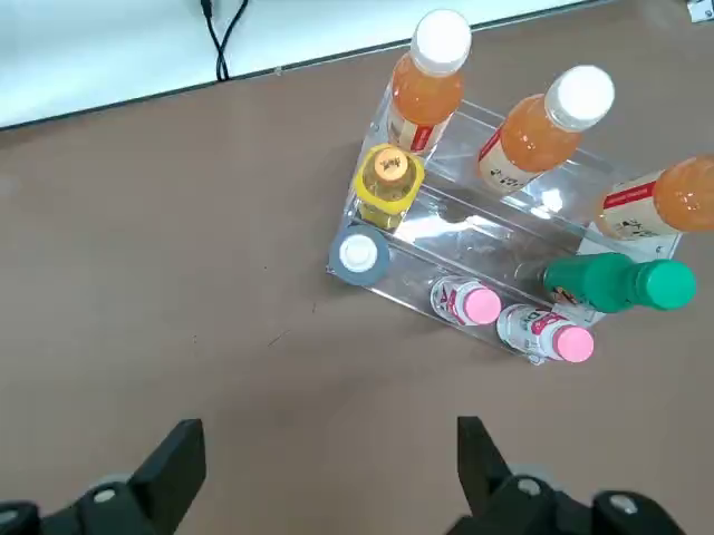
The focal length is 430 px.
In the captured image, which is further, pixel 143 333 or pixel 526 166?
pixel 143 333

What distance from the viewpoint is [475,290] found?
0.47 m

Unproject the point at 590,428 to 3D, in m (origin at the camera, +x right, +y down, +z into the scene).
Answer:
(0.357, 0.245, 0.659)

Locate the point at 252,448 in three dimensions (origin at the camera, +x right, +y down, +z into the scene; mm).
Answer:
(-166, 282, 677)

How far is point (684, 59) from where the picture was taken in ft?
2.15

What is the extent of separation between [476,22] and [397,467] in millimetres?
705

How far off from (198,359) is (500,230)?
497 millimetres

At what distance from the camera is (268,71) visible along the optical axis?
68.7cm

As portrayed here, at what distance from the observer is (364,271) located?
46.0 cm

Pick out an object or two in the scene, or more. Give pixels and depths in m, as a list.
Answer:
- tray [469, 268]: 0.590 m
- green bottle [614, 280]: 0.427 m
- yellow bottle [387, 184]: 0.377 m
- blue-capped bottle [358, 254]: 0.455 m

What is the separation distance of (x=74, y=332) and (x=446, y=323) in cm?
59.5

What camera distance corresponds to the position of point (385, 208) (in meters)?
0.42

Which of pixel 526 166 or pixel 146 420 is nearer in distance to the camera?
pixel 526 166

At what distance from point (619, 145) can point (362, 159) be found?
0.45m

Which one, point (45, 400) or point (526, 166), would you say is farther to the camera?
point (45, 400)

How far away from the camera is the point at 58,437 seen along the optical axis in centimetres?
68.8

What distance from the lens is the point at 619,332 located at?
659 millimetres

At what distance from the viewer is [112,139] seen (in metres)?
0.69
